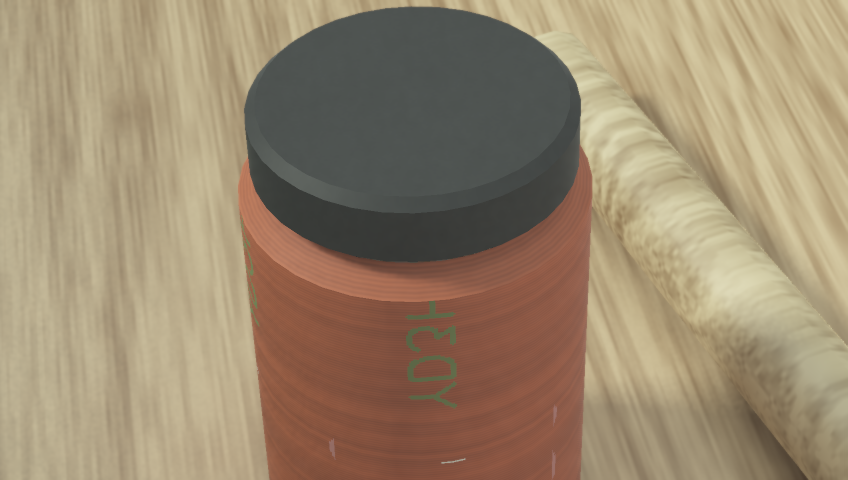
Between the jar at 417,251 and the surface at 235,274, the more distant from the lens is the surface at 235,274.
The photo places the surface at 798,326 at a depth of 16.9 inches.
The depth of the surface at 529,129 is 13.6 inches.
Measured from the camera, the surface at 103,223 is 19.7 inches away.
Looking through the camera, the surface at 377,224 is about 13.2 inches away.
The Euclidean distance from the surface at 103,223 to the jar at 417,251 measures 7.1 inches.
From the lens, the surface at 548,255 is about 13.8 inches away.
The surface at 305,41 appears at a camera distance of 14.5 inches.
